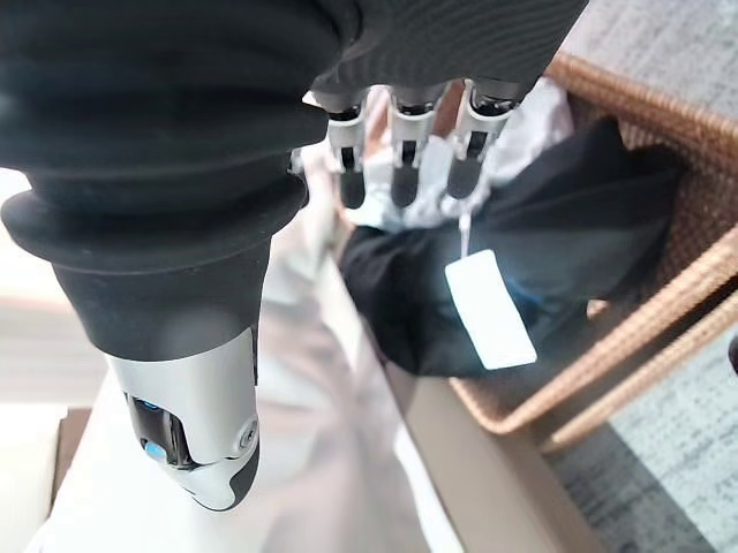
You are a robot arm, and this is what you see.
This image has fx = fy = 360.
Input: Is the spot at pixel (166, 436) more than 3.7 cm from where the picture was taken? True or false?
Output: True.
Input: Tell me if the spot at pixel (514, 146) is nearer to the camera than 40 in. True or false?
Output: True.
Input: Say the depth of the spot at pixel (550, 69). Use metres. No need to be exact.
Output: 0.38
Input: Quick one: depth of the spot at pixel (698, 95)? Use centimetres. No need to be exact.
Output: 48
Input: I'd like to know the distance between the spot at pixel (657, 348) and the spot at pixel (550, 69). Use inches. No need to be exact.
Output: 12
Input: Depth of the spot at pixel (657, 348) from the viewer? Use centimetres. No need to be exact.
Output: 36
